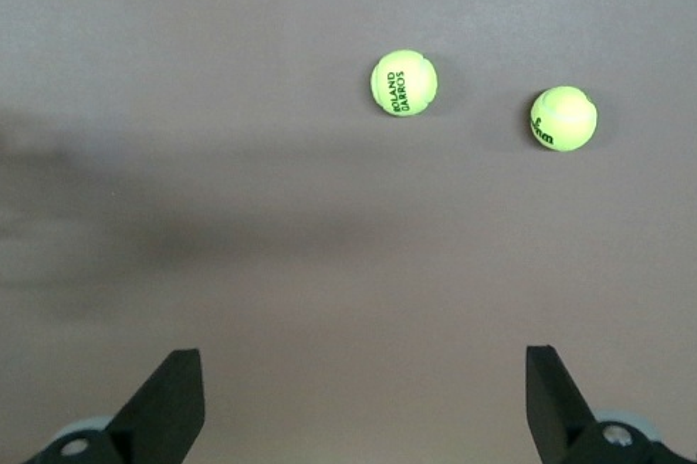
horizontal and vertical gripper correction for the ball located at (405,83) (m; positive means right and up) = (0.019, 0.088)
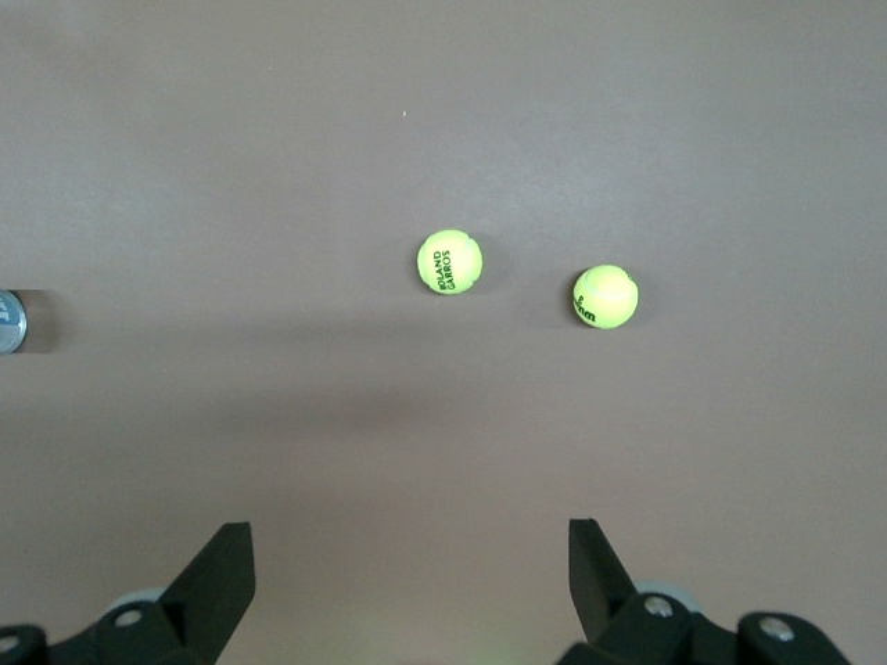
horizontal and vertical gripper correction for the ball located at (451,262) (m; use signs: + is right and up) = (0.019, 0.088)
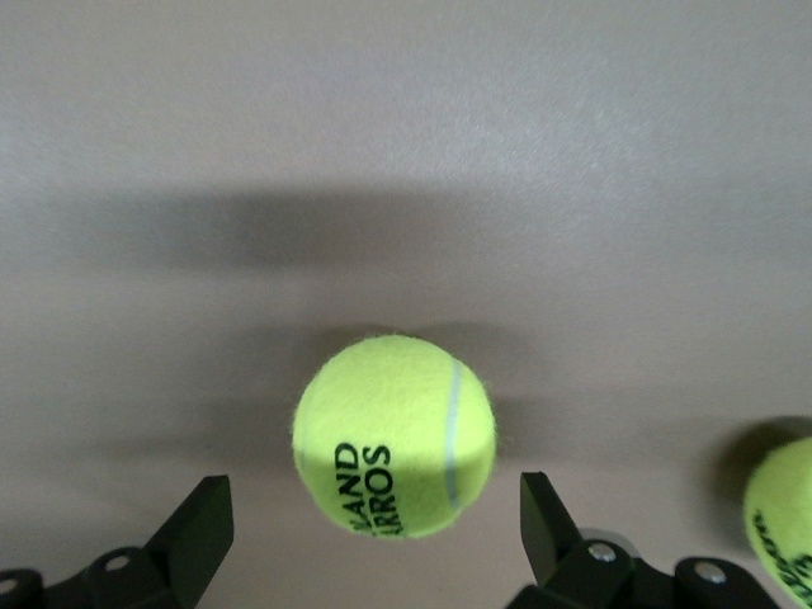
horizontal and vertical gripper correction for the yellow tennis ball located at (396,430) (m; use signs: + is right and up) = (0.007, 0.026)
